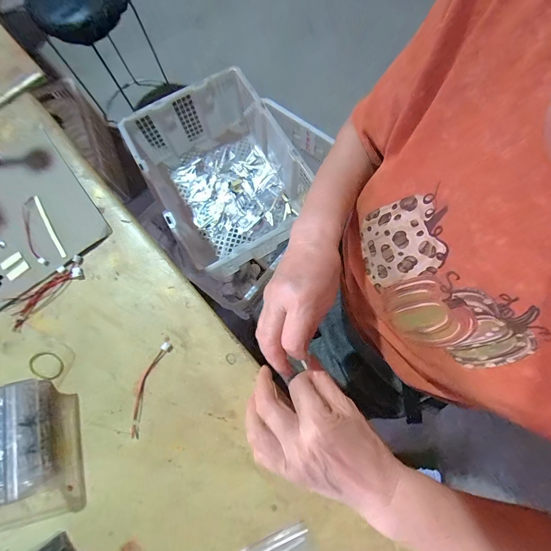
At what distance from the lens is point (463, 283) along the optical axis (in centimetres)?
23.8

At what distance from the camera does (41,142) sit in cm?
40.1

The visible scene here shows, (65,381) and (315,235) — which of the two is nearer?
(315,235)

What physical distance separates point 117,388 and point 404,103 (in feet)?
1.37

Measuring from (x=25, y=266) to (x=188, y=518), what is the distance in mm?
351

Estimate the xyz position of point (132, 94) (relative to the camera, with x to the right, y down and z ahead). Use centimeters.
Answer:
(-70.6, -89.6, 138.4)

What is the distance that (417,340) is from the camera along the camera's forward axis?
0.994 feet

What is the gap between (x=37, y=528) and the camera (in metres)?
0.28

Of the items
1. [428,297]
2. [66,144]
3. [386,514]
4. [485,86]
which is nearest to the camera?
[485,86]

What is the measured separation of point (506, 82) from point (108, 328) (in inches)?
16.68

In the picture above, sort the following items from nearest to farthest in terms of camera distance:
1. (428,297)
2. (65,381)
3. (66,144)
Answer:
(428,297), (65,381), (66,144)

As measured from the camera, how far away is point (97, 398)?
0.31 metres

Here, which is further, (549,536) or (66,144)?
(66,144)

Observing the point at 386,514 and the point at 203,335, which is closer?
the point at 386,514

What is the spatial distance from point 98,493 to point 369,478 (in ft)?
0.90

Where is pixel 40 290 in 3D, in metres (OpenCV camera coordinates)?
(-0.292, 0.019, 0.347)

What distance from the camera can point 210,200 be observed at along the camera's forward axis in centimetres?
83.1

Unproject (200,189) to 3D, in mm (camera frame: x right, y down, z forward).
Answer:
(-228, -261, 850)

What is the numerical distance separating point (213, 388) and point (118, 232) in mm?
232

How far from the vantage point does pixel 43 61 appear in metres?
1.16

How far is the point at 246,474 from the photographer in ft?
0.96

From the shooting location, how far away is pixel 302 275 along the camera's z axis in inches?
9.98

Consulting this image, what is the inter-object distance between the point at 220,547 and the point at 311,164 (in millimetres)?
1044
